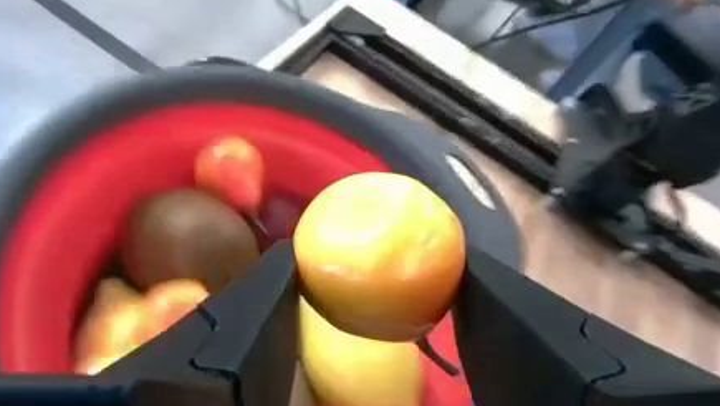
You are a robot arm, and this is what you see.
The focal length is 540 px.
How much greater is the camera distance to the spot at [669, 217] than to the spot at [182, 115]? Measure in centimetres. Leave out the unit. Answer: 43.1
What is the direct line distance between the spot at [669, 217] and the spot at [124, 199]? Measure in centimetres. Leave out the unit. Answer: 64.7
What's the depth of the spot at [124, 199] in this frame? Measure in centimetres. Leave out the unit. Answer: 21.5
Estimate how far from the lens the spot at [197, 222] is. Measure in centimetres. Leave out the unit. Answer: 20.3
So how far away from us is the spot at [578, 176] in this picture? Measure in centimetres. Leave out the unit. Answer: 61.8
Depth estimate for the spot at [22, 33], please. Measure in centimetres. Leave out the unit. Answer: 156.6
